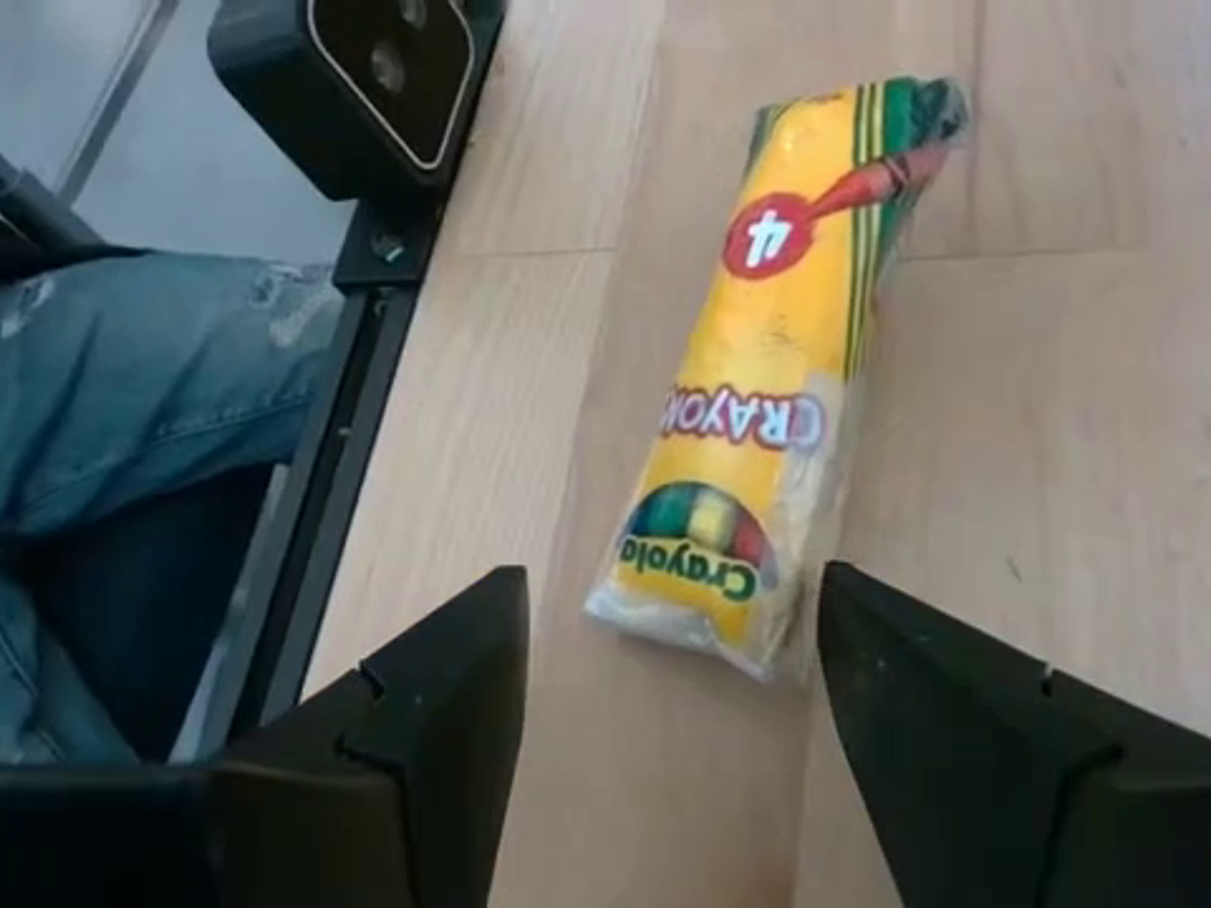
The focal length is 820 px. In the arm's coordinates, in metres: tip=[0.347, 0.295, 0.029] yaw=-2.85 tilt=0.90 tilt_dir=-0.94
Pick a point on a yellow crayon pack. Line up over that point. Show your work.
Yellow crayon pack: at (742, 480)
Where the gripper would land: (684, 609)
Gap right in the picture ~ 0.011 m
Gap up in the picture ~ 0.016 m
Picture right, in the arm's axes = (cos(yaw), sin(yaw)) = (cos(-2.85), sin(-2.85)) = (-0.958, -0.287)
Picture up, in the arm's axes = (-sin(yaw), cos(yaw)) = (0.287, -0.958)
Move = gap right * picture right + gap up * picture up = 0.011 * (-0.958, -0.287) + 0.016 * (0.287, -0.958) = (-0.006, -0.018) m
Target = tip + move = (0.347, 0.295) + (-0.006, -0.018) = (0.341, 0.277) m
Length of the move = sqrt((-0.006)**2 + (-0.018)**2) = 0.019 m
Lined up before moving (within 0.02 m)? 0.019 < 0.02, so yes
